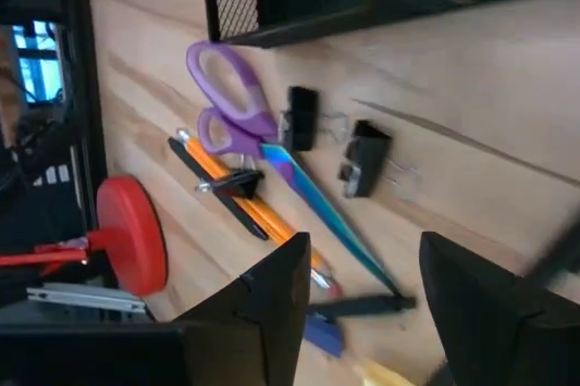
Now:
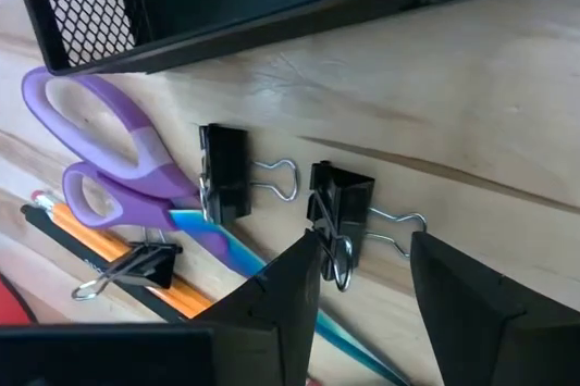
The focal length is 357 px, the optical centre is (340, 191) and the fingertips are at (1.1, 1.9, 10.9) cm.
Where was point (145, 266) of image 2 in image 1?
[237, 183]
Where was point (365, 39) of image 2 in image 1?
[399, 34]
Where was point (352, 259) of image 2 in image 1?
[367, 191]
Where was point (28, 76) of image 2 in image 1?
[192, 47]
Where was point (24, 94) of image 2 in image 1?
[187, 58]
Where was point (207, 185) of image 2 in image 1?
[287, 128]
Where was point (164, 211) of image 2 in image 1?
[258, 144]
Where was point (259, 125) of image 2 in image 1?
[327, 89]
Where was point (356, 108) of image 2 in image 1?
[390, 81]
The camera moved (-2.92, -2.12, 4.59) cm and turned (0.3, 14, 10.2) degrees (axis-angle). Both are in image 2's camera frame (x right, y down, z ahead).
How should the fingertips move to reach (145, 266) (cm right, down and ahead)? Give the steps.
In image 1: (237, 183)
Lens distortion: small
With the camera's turn undone = (237, 183) rotated by (-0.3, -14, -10.2) degrees = (134, 213)
Shift in y = 213 - 266 = -53 px
Pixels from centre = 213 - 191 = 22 px
Depth = (focal length * move down - pixels from centre * move ahead) / shift = (357 * (-2.12) - 22 * 4.59) / (-53) = (-756.84 - 100.98) / (-53) = -857.82 / (-53) = 16.2 cm
Right of the camera = (x - centre x) * depth / focal length = (145 - 340) * 16.2 / 357 = -8.8 cm
Down from the camera = (y - centre y) * depth / focal length = (266 - 191) * 16.2 / 357 = 3.4 cm
From the fingertips = (right, down, depth) - fingertips = (-8.8, 3.4, 16.2) - (1.1, 1.9, 10.9) = (-9.9, 1.5, 5.3) cm
Would the fingertips close on that exact spot? no
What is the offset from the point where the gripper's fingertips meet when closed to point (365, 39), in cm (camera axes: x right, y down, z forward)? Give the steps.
In image 1: (399, 34)
Lens distortion: small
With the camera's turn undone = (399, 34) rotated by (-0.3, -14, -10.2) degrees = (283, 36)
Shift in x = 283 - 365 = -82 px
Pixels from centre = 283 - 340 = -57 px
Depth = (focal length * move right - pixels from centre * move ahead) / shift = (357 * (-2.92) - (-57) * 4.59) / (-82) = (-1042.44 - (-261.63)) / (-82) = -780.81 / (-82) = 9.5 cm
Right of the camera = (x - centre x) * depth / focal length = (365 - 340) * 9.5 / 357 = 0.7 cm
Down from the camera = (y - centre y) * depth / focal length = (39 - 191) * 9.5 / 357 = -4.0 cm
From the fingertips = (right, down, depth) - fingertips = (0.7, -4.0, 9.5) - (1.1, 1.9, 10.9) = (-0.4, -5.9, -1.4) cm
Would the fingertips close on that exact spot? no
